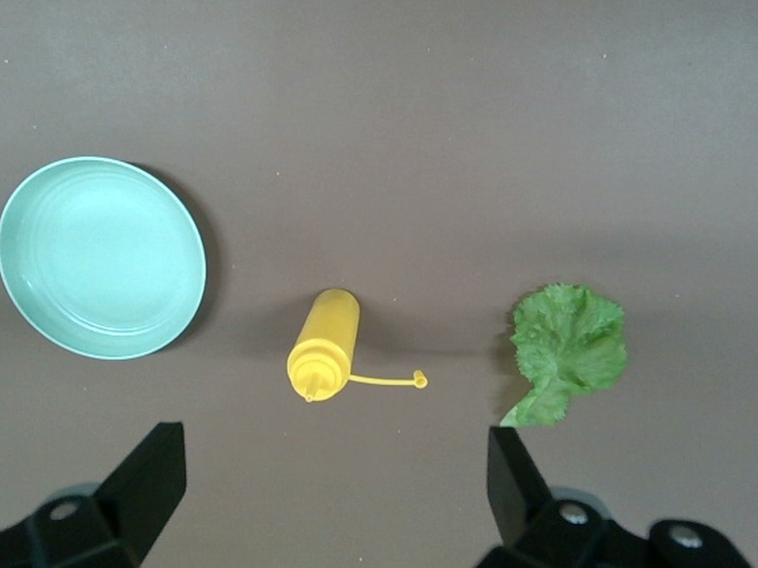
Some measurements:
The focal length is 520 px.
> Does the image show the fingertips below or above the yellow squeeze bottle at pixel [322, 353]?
Below
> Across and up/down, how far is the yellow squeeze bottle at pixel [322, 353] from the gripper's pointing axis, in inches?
Left: 1.0in, down: 1.5in
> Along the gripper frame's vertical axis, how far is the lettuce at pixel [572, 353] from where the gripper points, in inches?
Down: 3.3in
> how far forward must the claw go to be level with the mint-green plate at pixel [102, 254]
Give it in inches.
13.6in
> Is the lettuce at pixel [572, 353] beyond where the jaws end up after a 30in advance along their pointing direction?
Nope
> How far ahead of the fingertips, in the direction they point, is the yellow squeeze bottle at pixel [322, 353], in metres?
0.205m
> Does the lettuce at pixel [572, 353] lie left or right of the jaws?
Right
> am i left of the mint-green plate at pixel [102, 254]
Nope
